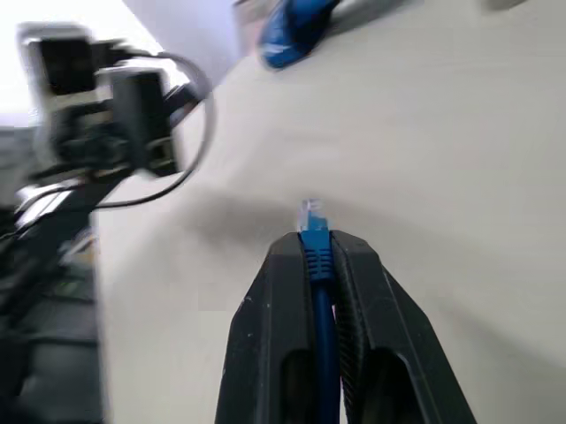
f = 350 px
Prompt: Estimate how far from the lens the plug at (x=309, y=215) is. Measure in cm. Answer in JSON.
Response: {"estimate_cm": 10.0}

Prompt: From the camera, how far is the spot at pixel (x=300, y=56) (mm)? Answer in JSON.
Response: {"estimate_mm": 551}

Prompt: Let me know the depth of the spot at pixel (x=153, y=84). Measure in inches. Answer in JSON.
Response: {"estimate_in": 7.2}

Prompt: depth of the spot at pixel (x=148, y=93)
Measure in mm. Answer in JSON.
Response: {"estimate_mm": 184}

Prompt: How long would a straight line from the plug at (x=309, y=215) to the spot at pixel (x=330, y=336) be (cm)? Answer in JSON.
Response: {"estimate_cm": 3.8}

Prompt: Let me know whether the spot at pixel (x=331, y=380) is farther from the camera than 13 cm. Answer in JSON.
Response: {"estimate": false}

